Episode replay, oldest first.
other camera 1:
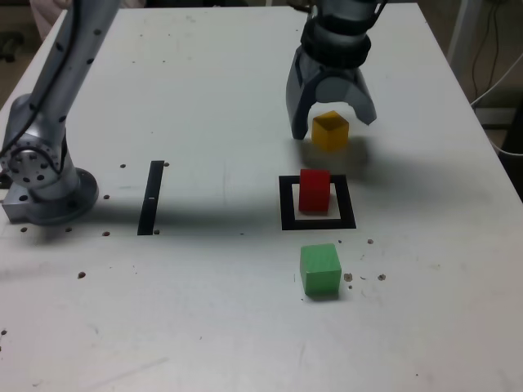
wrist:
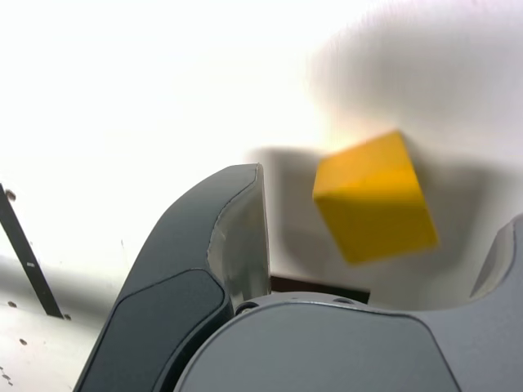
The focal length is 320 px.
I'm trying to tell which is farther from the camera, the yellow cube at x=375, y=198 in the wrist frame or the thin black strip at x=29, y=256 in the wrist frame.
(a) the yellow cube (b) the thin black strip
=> b
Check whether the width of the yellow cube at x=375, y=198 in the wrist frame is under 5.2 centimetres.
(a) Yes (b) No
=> a
